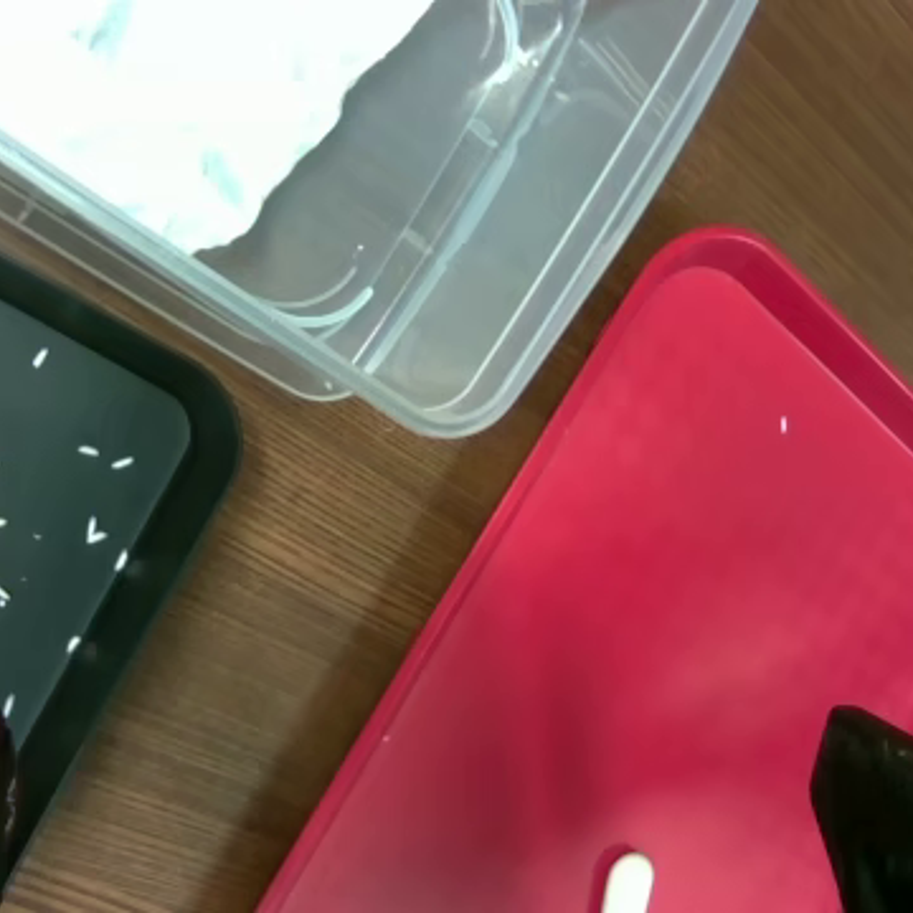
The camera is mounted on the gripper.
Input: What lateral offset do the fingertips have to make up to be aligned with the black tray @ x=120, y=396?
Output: Roughly 9.5 cm left for the black tray @ x=120, y=396.
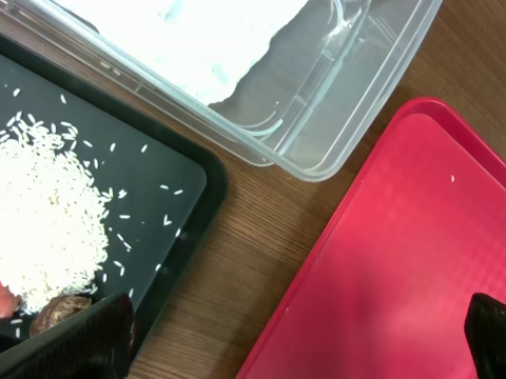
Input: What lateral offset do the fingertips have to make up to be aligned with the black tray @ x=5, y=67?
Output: Roughly 18.9 cm left for the black tray @ x=5, y=67.
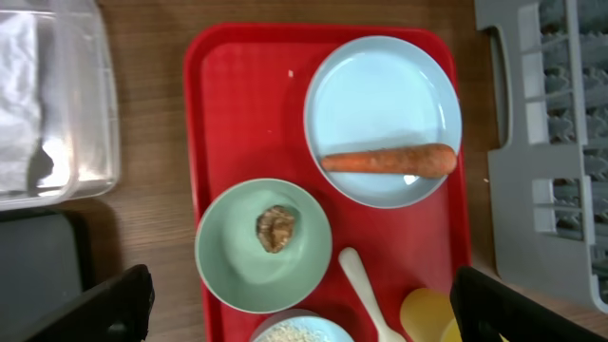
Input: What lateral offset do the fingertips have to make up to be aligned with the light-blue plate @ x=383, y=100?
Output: Roughly 8.9 cm right for the light-blue plate @ x=383, y=100.
